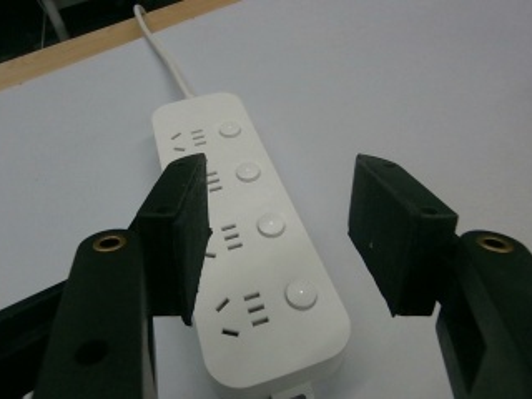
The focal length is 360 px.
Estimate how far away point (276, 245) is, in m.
0.191
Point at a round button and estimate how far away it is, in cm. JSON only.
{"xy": [301, 293], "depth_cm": 17.1}
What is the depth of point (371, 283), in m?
0.206
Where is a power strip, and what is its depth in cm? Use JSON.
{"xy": [270, 315], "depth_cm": 16.7}
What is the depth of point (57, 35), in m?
1.331
